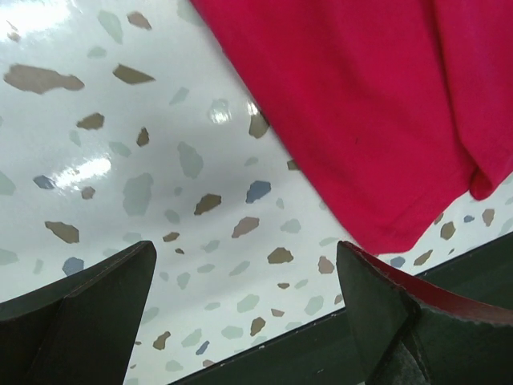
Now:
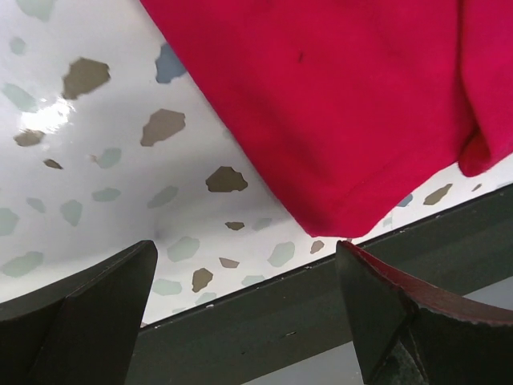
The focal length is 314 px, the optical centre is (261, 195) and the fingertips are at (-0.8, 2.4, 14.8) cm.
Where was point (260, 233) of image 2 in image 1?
[299, 289]
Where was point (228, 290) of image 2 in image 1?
[275, 334]
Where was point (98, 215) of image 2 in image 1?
[199, 282]
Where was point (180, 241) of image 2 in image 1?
[247, 298]
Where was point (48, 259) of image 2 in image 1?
[162, 312]
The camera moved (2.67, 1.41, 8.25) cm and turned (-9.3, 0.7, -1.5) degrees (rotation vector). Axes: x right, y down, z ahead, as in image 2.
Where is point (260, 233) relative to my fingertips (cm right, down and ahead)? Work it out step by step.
In image 1: (299, 289)
Lens distortion: small
Corrected for the turn = (299, 289) rotated by (9.3, -0.7, 1.5) degrees = (292, 236)
Parallax in x = 292 - 260 = 32 px
Pixels from centre = 292 - 261 = 31 px
Depth = (focal length * move right - pixels from centre * move ahead) / parallax = (314 * 2.67 - 31 * 8.25) / 32 = (838.38 - 255.75) / 32 = 582.63 / 32 = 18.2 cm
Right of the camera = (x - centre x) * depth / focal length = (260 - 261) * 18.2 / 314 = -0.1 cm
Down from the camera = (y - centre y) * depth / focal length = (233 - 195) * 18.2 / 314 = 2.2 cm
Offset = (right, down, depth) - fingertips = (-0.1, 2.2, 18.2) - (-0.8, 2.4, 14.8) = (0.7, -0.2, 3.4) cm
Between the fingers? no
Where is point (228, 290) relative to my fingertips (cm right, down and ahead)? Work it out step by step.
In image 1: (275, 334)
Lens distortion: small
Corrected for the turn = (275, 334) rotated by (9.3, -0.7, 1.5) degrees = (268, 277)
Parallax in x = 268 - 228 = 40 px
Pixels from centre = 268 - 261 = 7 px
Depth = (focal length * move right - pixels from centre * move ahead) / parallax = (314 * 2.67 - 7 * 8.25) / 40 = (838.38 - 57.75) / 40 = 780.63 / 40 = 19.5 cm
Right of the camera = (x - centre x) * depth / focal length = (228 - 261) * 19.5 / 314 = -2.0 cm
Down from the camera = (y - centre y) * depth / focal length = (290 - 195) * 19.5 / 314 = 5.9 cm
Offset = (right, down, depth) - fingertips = (-2.0, 5.9, 19.5) - (-0.8, 2.4, 14.8) = (-1.2, 3.5, 4.7) cm
Between the fingers? no
